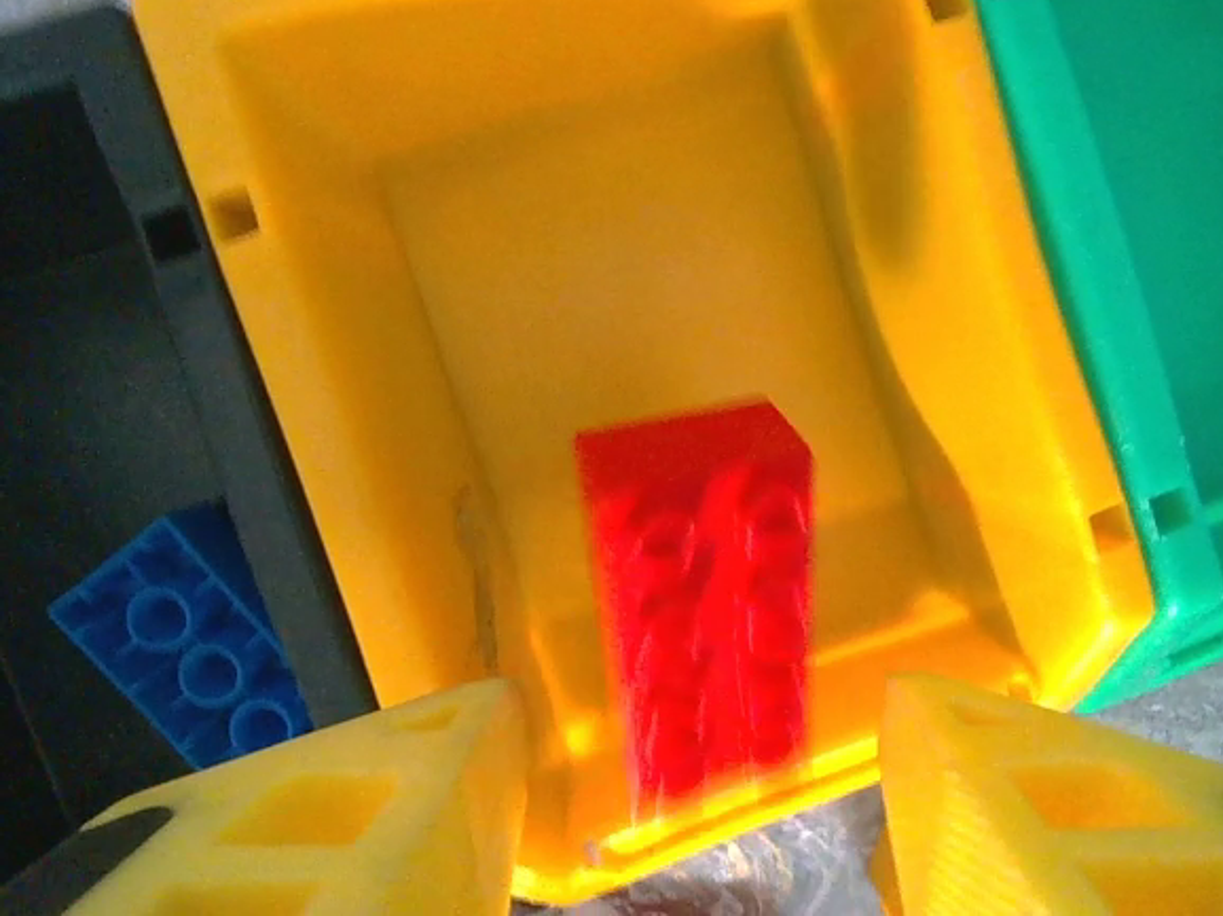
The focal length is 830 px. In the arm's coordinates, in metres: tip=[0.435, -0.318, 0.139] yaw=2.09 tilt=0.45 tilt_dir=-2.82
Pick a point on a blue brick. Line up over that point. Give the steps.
Blue brick: at (180, 631)
Where the gripper would land: (655, 547)
Error right in the picture ≈ -0.096 m
Error up in the picture ≈ -0.010 m
Picture right, in the arm's axes = (cos(yaw), sin(yaw)) = (cos(2.09), sin(2.09)) = (-0.496, 0.868)
Picture up, in the arm's axes = (-sin(yaw), cos(yaw)) = (-0.868, -0.496)
Move = error right × picture right + error up × picture up = -0.096 × (-0.496, 0.868) + (-0.010) × (-0.868, -0.496) = (0.056, -0.078) m
Goal = tip + move = (0.435, -0.318) + (0.056, -0.078) = (0.491, -0.396) m
Length of the move = √(0.056² + (-0.078)²) = 0.096 m
Lined up to begin with (within 0.02 m)? 0.096 ≥ 0.02, so no
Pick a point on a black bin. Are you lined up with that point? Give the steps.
Black bin: at (85, 324)
Where the gripper would land: (655, 547)
Error right in the picture ≈ -0.133 m
Error up in the picture ≈ 0.053 m
Picture right, in the arm's axes = (cos(yaw), sin(yaw)) = (cos(2.09), sin(2.09)) = (-0.496, 0.868)
Picture up, in the arm's axes = (-sin(yaw), cos(yaw)) = (-0.868, -0.496)
Move = error right × picture right + error up × picture up = -0.133 × (-0.496, 0.868) + 0.053 × (-0.868, -0.496) = (0.020, -0.142) m
Goal = tip + move = (0.435, -0.318) + (0.020, -0.142) = (0.455, -0.460) m
Length of the move = √(0.020² + (-0.142)²) = 0.143 m
Lined up (within 0.02 m)? 0.143 ≥ 0.02, so no
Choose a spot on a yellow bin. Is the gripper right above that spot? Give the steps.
Yellow bin: at (276, 70)
Where the gripper would land: (655, 547)
Error right in the picture ≈ -0.063 m
Error up in the picture ≈ 0.088 m
Picture right, in the arm's axes = (cos(yaw), sin(yaw)) = (cos(2.09), sin(2.09)) = (-0.496, 0.868)
Picture up, in the arm's axes = (-sin(yaw), cos(yaw)) = (-0.868, -0.496)
Move = error right × picture right + error up × picture up = -0.063 × (-0.496, 0.868) + 0.088 × (-0.868, -0.496) = (-0.045, -0.098) m
Goal = tip + move = (0.435, -0.318) + (-0.045, -0.098) = (0.390, -0.416) m
Length of the move = √((-0.045)² + (-0.098)²) = 0.108 m
Lined up (within 0.02 m)? 0.108 ≥ 0.02, so no
